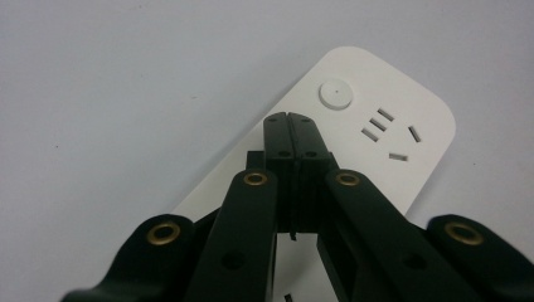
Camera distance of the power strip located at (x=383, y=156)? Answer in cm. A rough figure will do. The depth of the power strip located at (x=383, y=156) is 11 cm.
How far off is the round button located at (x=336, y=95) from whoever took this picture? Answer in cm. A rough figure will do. The camera is separated from the round button located at (x=336, y=95) by 12 cm.
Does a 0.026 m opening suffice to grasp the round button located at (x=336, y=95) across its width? yes
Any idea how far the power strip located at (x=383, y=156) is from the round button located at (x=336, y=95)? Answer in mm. The 3D distance between the power strip located at (x=383, y=156) and the round button located at (x=336, y=95) comes to 34 mm.
